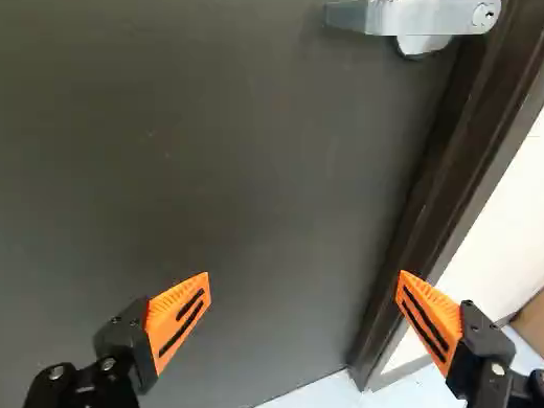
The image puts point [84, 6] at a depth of 20.0 centimetres.
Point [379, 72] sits 27.5 centimetres from the camera.
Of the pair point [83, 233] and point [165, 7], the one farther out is point [83, 233].
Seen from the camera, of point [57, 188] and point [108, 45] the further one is point [57, 188].
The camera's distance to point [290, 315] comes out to 50.5 centimetres.
